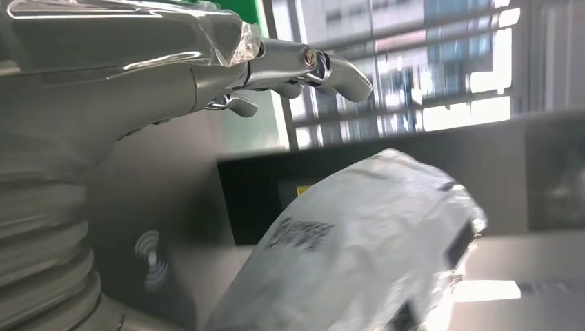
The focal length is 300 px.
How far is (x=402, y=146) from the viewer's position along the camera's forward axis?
14.56 inches

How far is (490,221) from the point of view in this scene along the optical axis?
360mm

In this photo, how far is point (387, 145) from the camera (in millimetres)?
374

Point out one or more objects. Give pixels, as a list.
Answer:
- crumpled bag (372,234)
